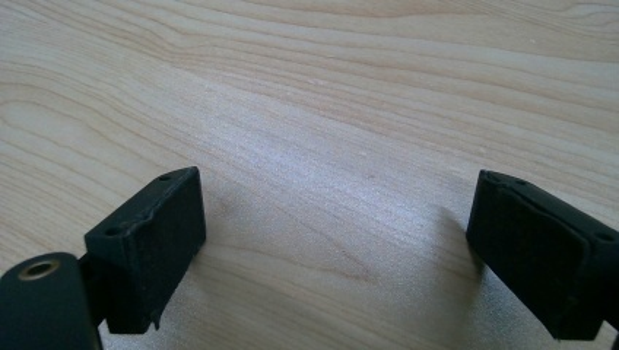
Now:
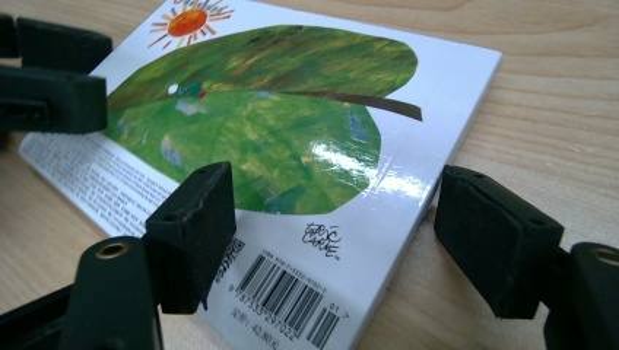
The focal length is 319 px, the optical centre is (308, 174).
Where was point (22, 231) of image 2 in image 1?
out of view
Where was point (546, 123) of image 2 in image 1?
[295, 60]
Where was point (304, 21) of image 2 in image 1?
out of view
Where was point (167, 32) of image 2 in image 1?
out of view
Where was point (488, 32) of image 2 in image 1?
out of view
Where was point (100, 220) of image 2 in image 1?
out of view
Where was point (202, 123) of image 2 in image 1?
out of view
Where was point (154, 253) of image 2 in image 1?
on the gripper
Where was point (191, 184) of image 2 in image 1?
on the gripper
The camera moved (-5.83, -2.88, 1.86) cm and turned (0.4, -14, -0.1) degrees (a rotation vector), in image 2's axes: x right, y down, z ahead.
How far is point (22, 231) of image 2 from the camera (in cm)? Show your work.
Same point in image 1: out of view, so can't triangulate
Estimated depth ~ 14.2 cm
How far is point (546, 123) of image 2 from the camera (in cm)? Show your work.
Same point in image 1: (295, 60)
Lens distortion: small
With the camera's turn undone = (295, 60) rotated by (-0.4, 14, 0.1) degrees = (374, 60)
Disparity in x = 374 - 546 = -172 px
Pixels from centre = 374 - 308 = 66 px
Depth = (focal length * move right - pixels from centre * move ahead) / disparity = (319 * (-5.83) - 66 * 1.86) / (-172) = (-1859.77 - 122.76) / (-172) = -1982.53 / (-172) = 11.5 cm
